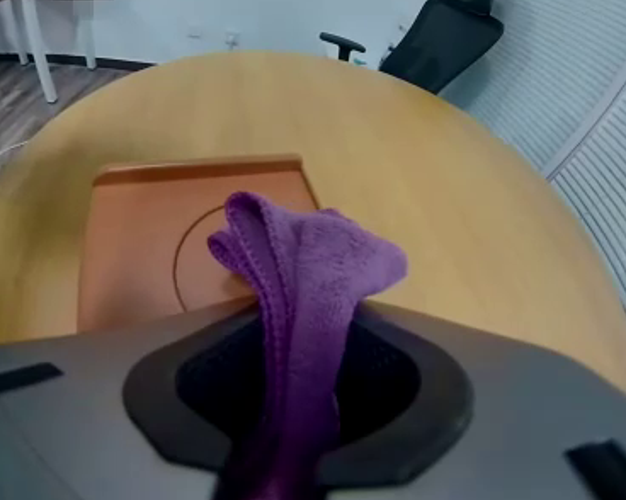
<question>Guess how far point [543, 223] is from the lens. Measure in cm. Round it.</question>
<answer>Depth: 41 cm.</answer>
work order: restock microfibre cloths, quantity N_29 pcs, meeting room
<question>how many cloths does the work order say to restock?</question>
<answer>N_29 pcs</answer>
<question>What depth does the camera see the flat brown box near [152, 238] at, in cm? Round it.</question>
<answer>Maybe 13 cm.</answer>
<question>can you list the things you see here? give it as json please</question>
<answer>["purple cloth", "orange-brown tray", "round wooden table", "black office chair", "gripper", "wall outlets", "window blinds"]</answer>
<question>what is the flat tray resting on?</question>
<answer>the round wooden table</answer>
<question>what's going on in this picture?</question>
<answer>a gripper is holding a purple cloth over a round wooden table with a flat orange-brown tray on it, in what looks like an office.</answer>
